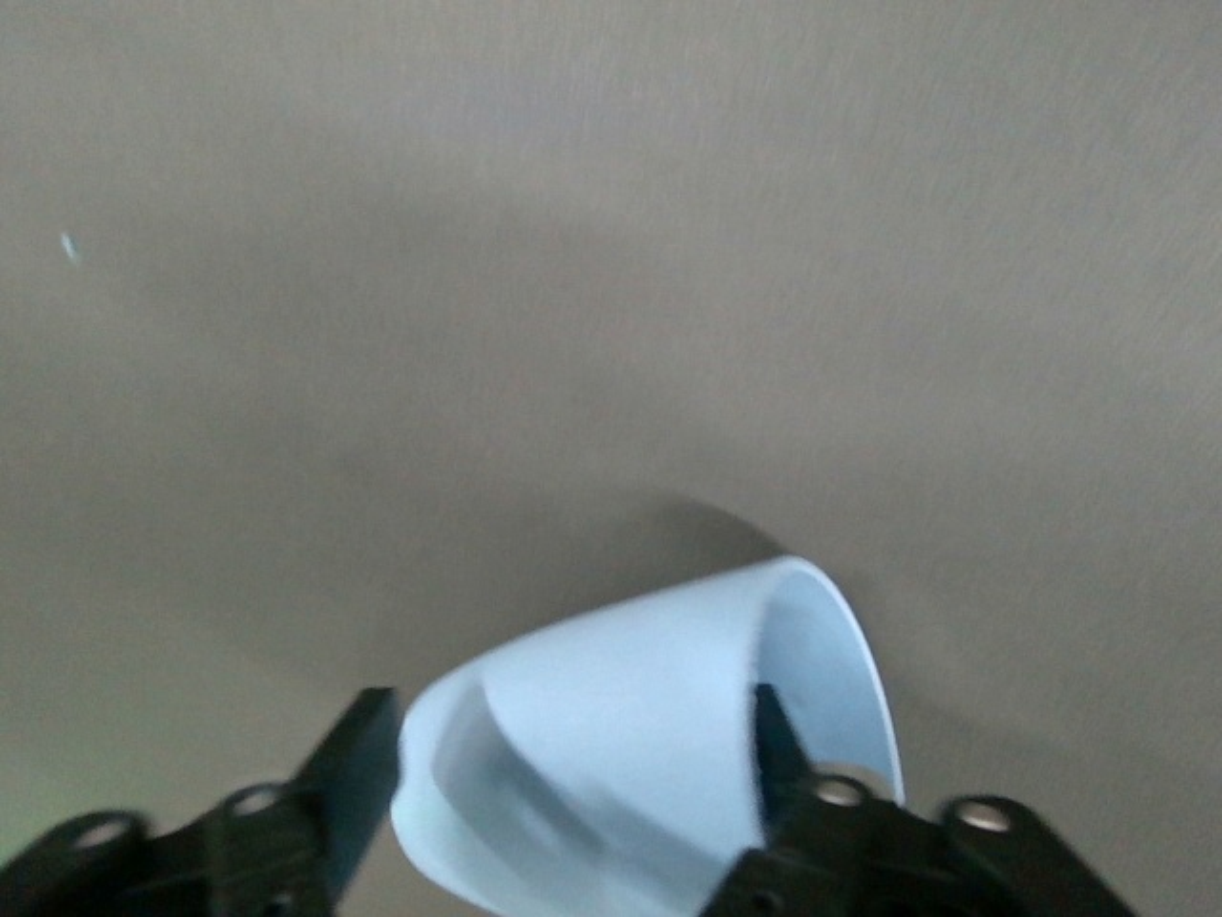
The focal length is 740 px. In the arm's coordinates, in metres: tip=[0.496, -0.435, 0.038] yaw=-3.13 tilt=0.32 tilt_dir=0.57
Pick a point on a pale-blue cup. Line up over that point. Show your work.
Pale-blue cup: at (631, 747)
Spot straight below the gripper: (570, 746)
Gap right in the picture ~ 0.020 m
Gap up in the picture ~ 0.020 m
Picture right, in the arm's axes = (cos(yaw), sin(yaw)) = (cos(-3.13), sin(-3.13)) = (-1.000, -0.012)
Picture up, in the arm's axes = (-sin(yaw), cos(yaw)) = (0.012, -1.000)
Move = gap right * picture right + gap up * picture up = 0.020 * (-1.000, -0.012) + 0.020 * (0.012, -1.000) = (-0.020, -0.020) m
New position = tip + move = (0.496, -0.435) + (-0.020, -0.020) = (0.476, -0.455) m
Distance to move = sqrt((-0.020)**2 + (-0.020)**2) = 0.028 m
Lined up to begin with (within 0.02 m)? 0.028 >= 0.02, so no
